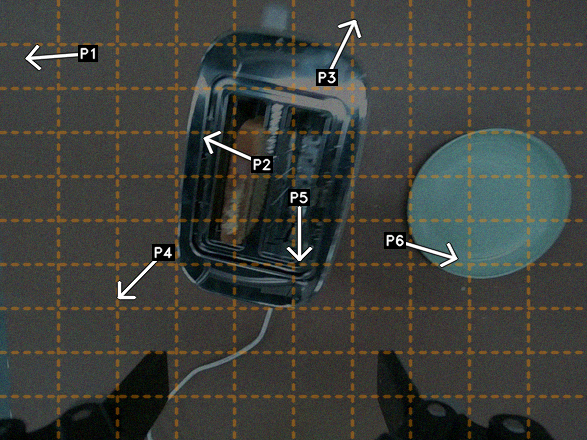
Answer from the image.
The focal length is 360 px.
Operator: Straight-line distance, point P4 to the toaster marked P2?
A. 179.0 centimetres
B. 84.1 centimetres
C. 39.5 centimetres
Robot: C. 39.5 centimetres
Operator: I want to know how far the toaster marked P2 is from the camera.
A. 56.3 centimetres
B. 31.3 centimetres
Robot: B. 31.3 centimetres
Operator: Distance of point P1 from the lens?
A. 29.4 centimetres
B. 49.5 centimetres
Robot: B. 49.5 centimetres
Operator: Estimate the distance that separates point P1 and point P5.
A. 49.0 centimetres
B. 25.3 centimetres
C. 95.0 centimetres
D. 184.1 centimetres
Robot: A. 49.0 centimetres
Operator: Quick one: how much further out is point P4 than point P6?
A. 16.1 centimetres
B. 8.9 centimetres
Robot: B. 8.9 centimetres
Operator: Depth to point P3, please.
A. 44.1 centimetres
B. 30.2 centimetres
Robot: A. 44.1 centimetres
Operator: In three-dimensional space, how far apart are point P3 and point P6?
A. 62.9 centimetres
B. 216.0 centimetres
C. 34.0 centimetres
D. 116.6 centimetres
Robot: C. 34.0 centimetres
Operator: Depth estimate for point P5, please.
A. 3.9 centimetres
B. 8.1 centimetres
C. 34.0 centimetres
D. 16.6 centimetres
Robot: C. 34.0 centimetres
